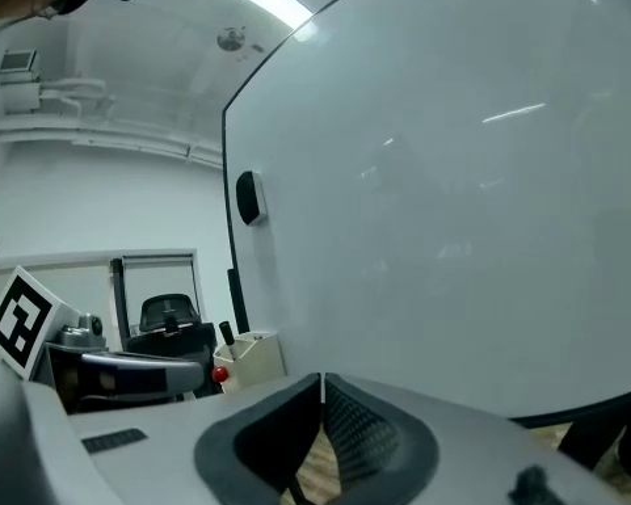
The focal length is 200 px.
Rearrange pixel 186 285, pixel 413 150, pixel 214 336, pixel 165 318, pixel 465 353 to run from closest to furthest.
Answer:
pixel 465 353 → pixel 413 150 → pixel 165 318 → pixel 214 336 → pixel 186 285

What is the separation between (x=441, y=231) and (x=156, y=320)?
1286 mm

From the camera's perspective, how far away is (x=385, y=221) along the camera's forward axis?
24.2 centimetres

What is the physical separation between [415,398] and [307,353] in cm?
28.6

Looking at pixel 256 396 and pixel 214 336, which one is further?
pixel 214 336

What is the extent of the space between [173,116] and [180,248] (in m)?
1.606

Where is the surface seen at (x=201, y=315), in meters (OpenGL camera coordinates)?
(-1.208, -0.636, -1.856)

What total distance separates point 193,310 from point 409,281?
4.090 feet

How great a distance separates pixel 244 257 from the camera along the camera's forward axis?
45.7 centimetres

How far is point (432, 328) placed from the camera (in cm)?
19.6

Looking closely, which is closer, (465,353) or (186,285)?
(465,353)

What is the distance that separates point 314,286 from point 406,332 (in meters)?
0.155

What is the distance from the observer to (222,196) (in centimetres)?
235.5

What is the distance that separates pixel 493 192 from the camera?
162 mm

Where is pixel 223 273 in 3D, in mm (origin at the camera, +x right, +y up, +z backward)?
(-1050, -224, -2145)

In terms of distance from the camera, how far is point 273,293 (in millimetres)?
382

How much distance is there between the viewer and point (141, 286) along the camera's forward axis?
1564 mm

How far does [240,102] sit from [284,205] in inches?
17.24

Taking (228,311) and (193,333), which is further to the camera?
(228,311)

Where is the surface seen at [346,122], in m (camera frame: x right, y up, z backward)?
(0.047, 0.202, -0.282)

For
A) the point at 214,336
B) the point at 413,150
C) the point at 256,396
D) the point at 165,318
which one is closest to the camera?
the point at 256,396

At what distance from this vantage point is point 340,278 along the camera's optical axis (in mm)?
282

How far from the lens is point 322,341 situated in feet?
0.983
